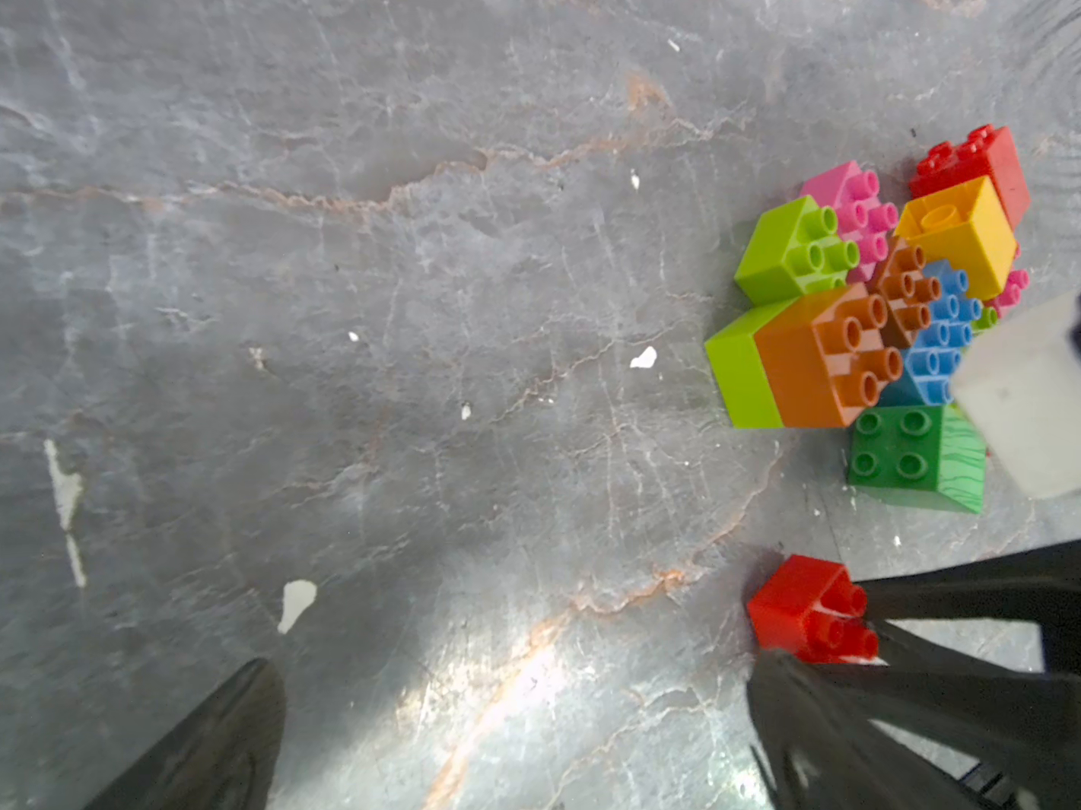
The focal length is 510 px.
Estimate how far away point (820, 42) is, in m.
0.224
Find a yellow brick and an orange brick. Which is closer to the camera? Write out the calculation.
Yellow brick: pixel (954, 224), depth ≈ 23.1 cm
Orange brick: pixel (828, 357), depth ≈ 14.8 cm
Comparison: 14.8 < 23.1
Answer: orange brick
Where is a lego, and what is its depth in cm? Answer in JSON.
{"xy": [919, 452], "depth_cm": 19.7}
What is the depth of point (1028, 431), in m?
0.101
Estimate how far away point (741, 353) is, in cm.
16.7
